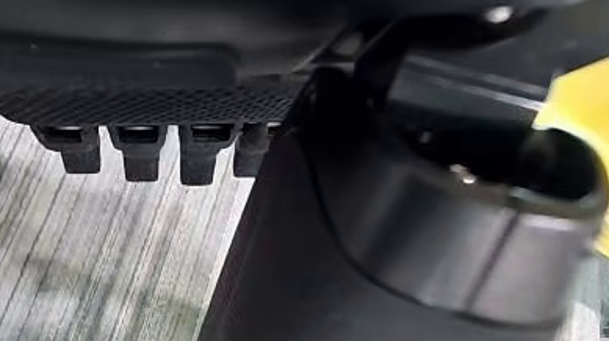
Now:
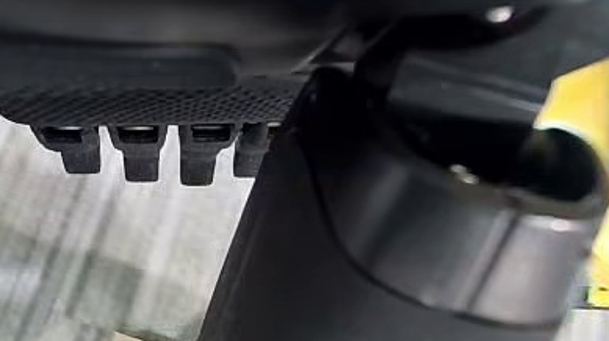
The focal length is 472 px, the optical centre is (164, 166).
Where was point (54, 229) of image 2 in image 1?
[108, 265]
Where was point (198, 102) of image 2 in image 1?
on the gripper
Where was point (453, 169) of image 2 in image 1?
on the gripper
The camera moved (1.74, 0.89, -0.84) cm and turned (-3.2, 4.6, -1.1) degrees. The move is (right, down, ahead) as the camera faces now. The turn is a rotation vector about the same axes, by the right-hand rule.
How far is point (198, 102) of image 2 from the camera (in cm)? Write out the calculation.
In image 1: it moves with the camera, so can't triangulate
Depth ≈ 9.5 cm
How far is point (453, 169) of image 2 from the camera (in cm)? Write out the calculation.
In image 1: it moves with the camera, so can't triangulate
Depth ≈ 5.5 cm
